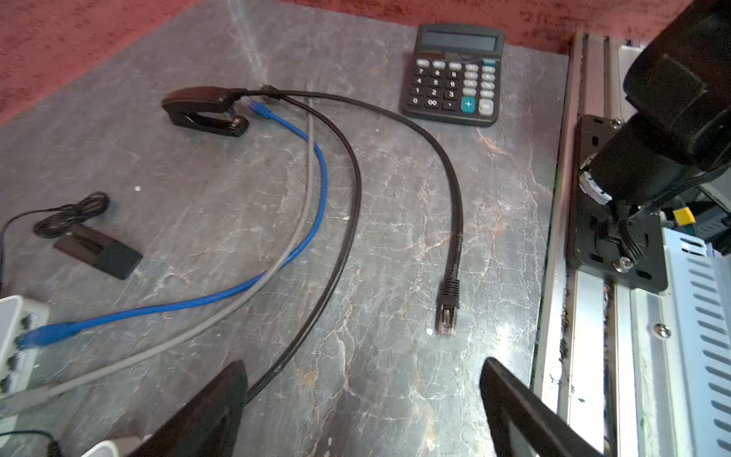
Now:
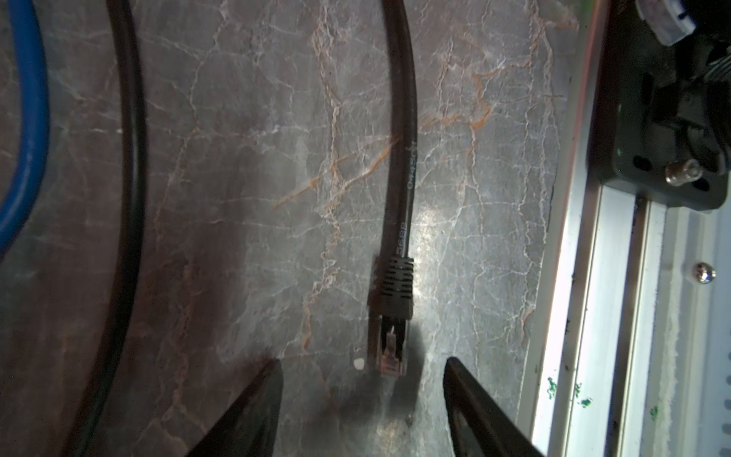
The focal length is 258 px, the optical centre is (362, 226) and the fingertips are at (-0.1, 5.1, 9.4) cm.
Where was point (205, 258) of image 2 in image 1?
[366, 268]
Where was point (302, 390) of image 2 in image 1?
[399, 336]
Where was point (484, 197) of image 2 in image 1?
[500, 264]
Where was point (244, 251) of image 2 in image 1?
[381, 268]
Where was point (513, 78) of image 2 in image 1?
[515, 214]
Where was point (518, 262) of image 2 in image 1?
[523, 301]
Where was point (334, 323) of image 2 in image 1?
[418, 308]
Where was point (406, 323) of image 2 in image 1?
[455, 310]
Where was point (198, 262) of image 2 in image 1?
[363, 269]
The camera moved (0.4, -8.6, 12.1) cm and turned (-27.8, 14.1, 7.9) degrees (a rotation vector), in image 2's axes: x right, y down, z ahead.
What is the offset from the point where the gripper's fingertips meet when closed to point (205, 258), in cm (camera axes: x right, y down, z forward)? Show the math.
In image 1: (366, 268)
Lens distortion: small
Without the rotation = (366, 268) rotated by (27.8, -14.1, -7.9) degrees = (296, 142)
Disparity in y = 142 - 258 = -116 px
Pixels from centre = 142 - 226 = -84 px
Depth = (focal length · move down - pixels from centre · move ahead) / disparity = (258 · (-8.6) - (-84) · 12.1) / (-116) = (-2218.8 - (-1016.4)) / (-116) = -1202.4 / (-116) = 10.4 cm
Right of the camera = (x - centre x) · depth / focal length = (205 - 362) · 10.4 / 258 = -6.3 cm
Down from the camera = (y - centre y) · depth / focal length = (258 - 226) · 10.4 / 258 = 1.3 cm
From the fingertips = (right, down, depth) - fingertips = (-6.3, 1.3, 10.4) - (-0.1, 5.1, 9.4) = (-6.2, -3.8, 1.0) cm
Between the fingers? no
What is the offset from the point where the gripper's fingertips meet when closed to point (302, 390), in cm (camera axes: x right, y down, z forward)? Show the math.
In image 1: (399, 336)
Lens distortion: small
Without the rotation = (399, 336) rotated by (27.8, -14.1, -7.9) degrees = (339, 203)
Disparity in y = 203 - 390 = -187 px
Pixels from centre = 203 - 226 = -23 px
Depth = (focal length · move down - pixels from centre · move ahead) / disparity = (258 · (-8.6) - (-23) · 12.1) / (-187) = (-2218.8 - (-278.3)) / (-187) = -1940.5 / (-187) = 10.4 cm
Right of the camera ≈ -2.5 cm
Down from the camera ≈ 6.2 cm
From the fingertips = (right, down, depth) - fingertips = (-2.5, 6.2, 10.4) - (-0.1, 5.1, 9.4) = (-2.4, 1.1, 1.0) cm
Between the fingers? maybe
